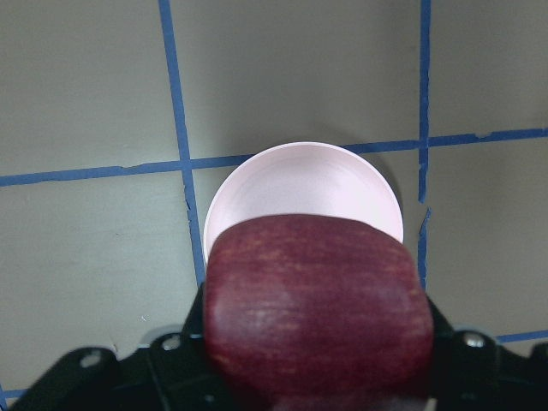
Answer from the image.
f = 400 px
(1) Of the surface at (x=308, y=376) and the surface at (x=13, y=304), which one is farther from the camera?
Solution: The surface at (x=13, y=304).
(2) Is the surface at (x=250, y=55) nearer than 20 cm to the camera or not?
Solution: No.
(3) What is the distance between the camera and the surface at (x=103, y=268)?
Solution: Approx. 41.3 cm.
(4) What's the 3D distance the surface at (x=308, y=376) to the surface at (x=103, y=268)?
Solution: Approx. 35.8 cm.
(5) what's the gap in depth from the surface at (x=404, y=358) to the surface at (x=156, y=109)
Solution: Approx. 26.3 cm.
(6) the depth at the surface at (x=369, y=213)?
Solution: Approx. 41.0 cm.
